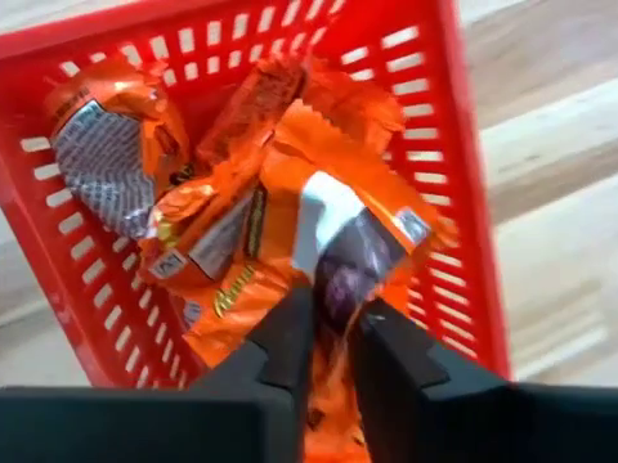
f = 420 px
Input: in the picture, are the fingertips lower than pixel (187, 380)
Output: no
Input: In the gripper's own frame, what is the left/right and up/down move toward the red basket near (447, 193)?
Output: right: 1.3in, then up: 1.0in
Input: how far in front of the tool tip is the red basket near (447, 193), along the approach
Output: 0.7in
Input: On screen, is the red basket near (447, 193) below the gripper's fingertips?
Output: no
